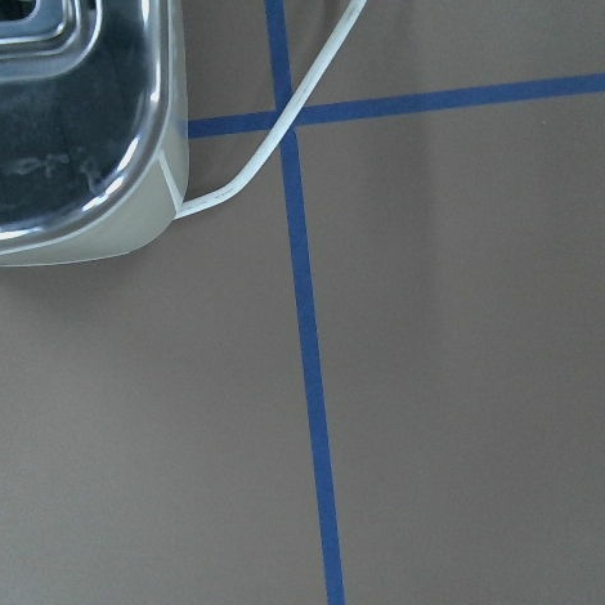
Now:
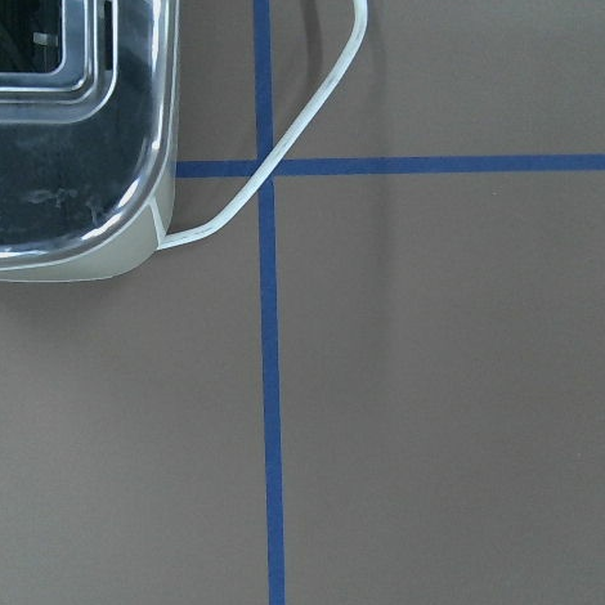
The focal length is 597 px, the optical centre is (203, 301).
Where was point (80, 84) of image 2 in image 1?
[60, 29]
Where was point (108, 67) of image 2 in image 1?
[91, 6]
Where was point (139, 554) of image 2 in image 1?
[184, 539]
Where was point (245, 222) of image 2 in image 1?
[268, 180]
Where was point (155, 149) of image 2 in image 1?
[154, 100]
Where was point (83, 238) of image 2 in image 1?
[83, 209]
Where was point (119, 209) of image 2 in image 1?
[119, 172]
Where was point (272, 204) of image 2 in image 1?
[296, 157]
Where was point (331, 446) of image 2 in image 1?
[379, 413]
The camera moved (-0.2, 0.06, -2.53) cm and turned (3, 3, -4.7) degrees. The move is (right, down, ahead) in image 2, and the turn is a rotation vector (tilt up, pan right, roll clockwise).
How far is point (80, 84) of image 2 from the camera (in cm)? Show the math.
Match in image 1: (60, 29)
Lens distortion: small
With the camera's turn undone = (60, 29) rotated by (-3, -3, 4.7) degrees = (52, 51)
Disparity in y = 51 - 84 = -33 px
Pixels from centre = 51 - 301 = -250 px
Depth = (focal length × move down - pixels from centre × move ahead) / disparity = (597 × 0.06 - (-250) × (-2.53)) / (-33) = (35.82 - 632.5) / (-33) = -596.68 / (-33) = 18.1 cm
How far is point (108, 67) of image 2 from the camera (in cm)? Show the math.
Match in image 1: (91, 6)
Lens distortion: small
With the camera's turn undone = (91, 6) rotated by (-3, -3, 4.7) degrees = (85, 32)
Disparity in y = 32 - 67 = -35 px
Pixels from centre = 32 - 301 = -269 px
Depth = (focal length × move down - pixels from centre × move ahead) / disparity = (597 × 0.06 - (-269) × (-2.53)) / (-35) = (35.82 - 680.57) / (-35) = -644.75 / (-35) = 18.4 cm
